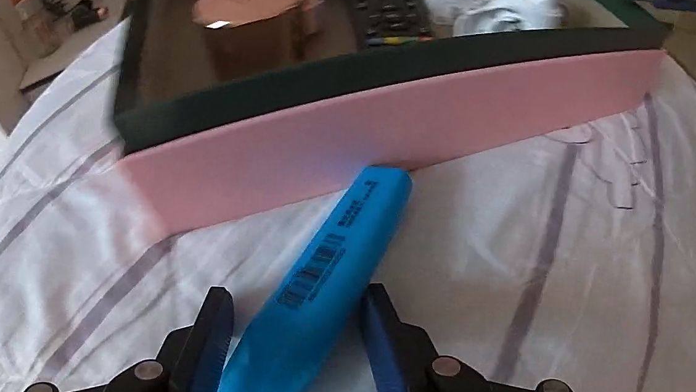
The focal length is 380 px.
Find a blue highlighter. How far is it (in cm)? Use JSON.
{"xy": [289, 340], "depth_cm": 9.8}
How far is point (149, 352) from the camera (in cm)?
11.1
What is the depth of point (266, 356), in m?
0.10
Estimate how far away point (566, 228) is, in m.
0.12
